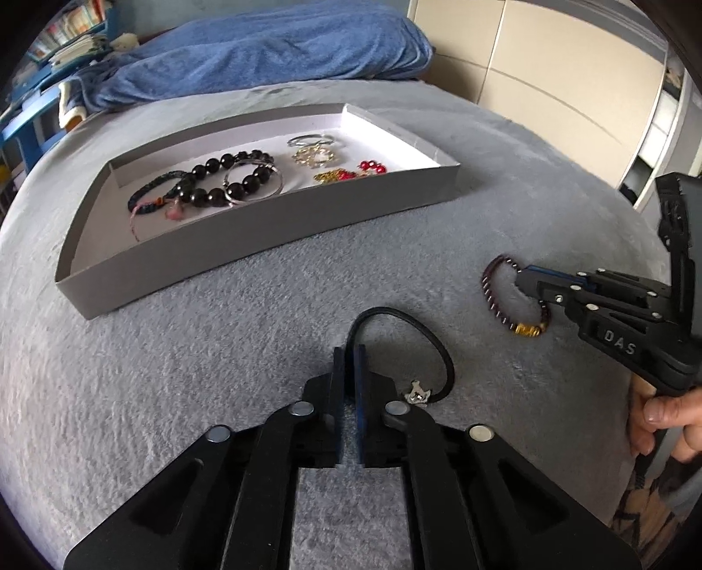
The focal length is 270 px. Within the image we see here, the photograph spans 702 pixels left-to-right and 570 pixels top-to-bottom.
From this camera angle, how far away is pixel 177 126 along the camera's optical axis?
325 mm

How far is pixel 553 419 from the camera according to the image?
0.337ft

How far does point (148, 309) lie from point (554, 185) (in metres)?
0.516

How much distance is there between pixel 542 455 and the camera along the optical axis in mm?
91

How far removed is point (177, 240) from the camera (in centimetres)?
11.3

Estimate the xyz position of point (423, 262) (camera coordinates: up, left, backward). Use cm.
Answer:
(1.7, -4.6, -16.6)

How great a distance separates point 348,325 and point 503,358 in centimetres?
8.6

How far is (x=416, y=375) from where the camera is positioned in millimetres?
118

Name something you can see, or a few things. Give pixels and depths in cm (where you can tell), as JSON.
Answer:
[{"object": "shallow grey box", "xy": [272, 228], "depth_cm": 14.5}, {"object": "blue blanket", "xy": [281, 48]}, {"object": "black cord bracelet", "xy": [432, 346]}, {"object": "beige headboard wall", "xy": [548, 79]}]

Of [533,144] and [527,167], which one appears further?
[533,144]

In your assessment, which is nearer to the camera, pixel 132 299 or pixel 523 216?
pixel 132 299

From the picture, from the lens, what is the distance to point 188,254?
0.124 meters

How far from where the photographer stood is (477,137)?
0.395m

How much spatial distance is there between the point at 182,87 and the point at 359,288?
93.3cm

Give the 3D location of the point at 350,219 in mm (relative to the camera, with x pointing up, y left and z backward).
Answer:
(47, 0, -175)

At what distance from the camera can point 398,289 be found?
15.0 cm

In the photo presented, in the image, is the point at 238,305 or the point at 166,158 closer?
the point at 238,305
